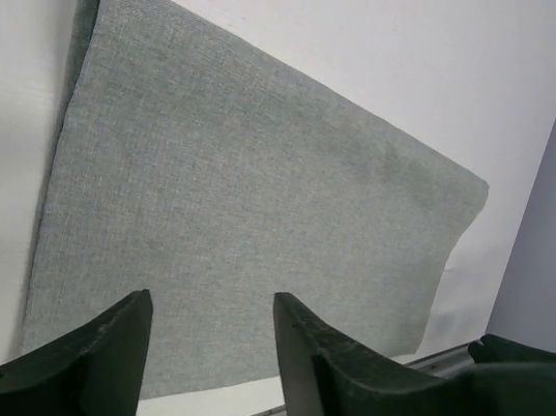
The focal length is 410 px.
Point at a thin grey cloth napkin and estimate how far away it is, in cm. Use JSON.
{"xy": [218, 181], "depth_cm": 27.6}
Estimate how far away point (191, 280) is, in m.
0.285
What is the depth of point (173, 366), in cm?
29.7
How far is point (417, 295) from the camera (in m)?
0.511
